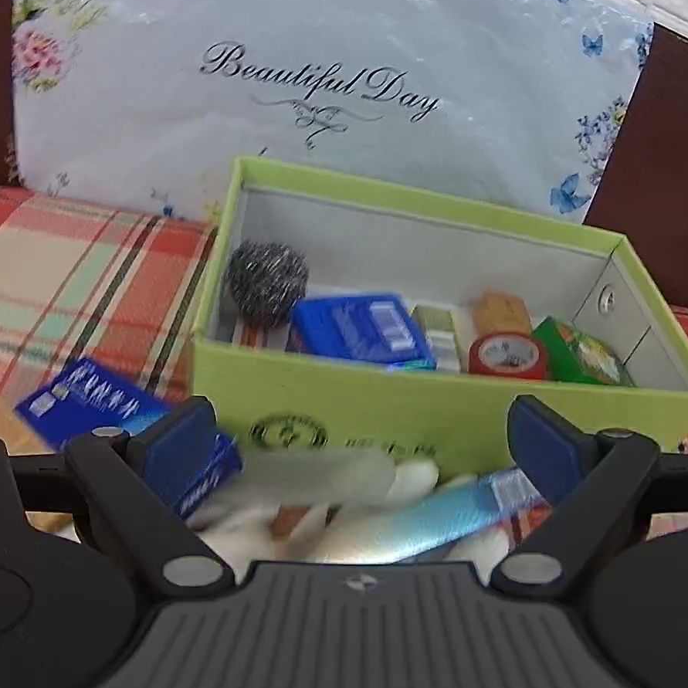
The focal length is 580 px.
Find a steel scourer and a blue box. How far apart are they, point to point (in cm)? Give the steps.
Steel scourer: at (266, 275), depth ≈ 30.1 cm
Blue box: at (99, 398), depth ≈ 25.1 cm
Gap across the image ≈ 9.6 cm
Depth gap = 30.1 − 25.1 = 5.0 cm
Straight-line distance = √(gap across the image² + depth gap²) = √(9.6² + 5.0²) = 10.8 cm
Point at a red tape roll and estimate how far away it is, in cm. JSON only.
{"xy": [508, 356], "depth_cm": 32.1}
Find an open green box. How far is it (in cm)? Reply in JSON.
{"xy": [446, 414], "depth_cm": 25.1}
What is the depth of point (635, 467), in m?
0.084
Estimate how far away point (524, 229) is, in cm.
38.0
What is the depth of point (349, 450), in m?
0.259
